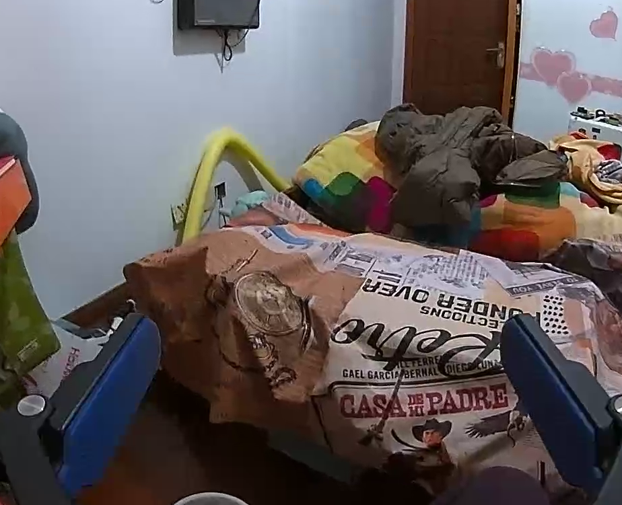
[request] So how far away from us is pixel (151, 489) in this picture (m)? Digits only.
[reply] 0.82
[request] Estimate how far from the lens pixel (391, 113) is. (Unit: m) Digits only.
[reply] 1.22
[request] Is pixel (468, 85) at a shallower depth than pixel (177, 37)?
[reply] no
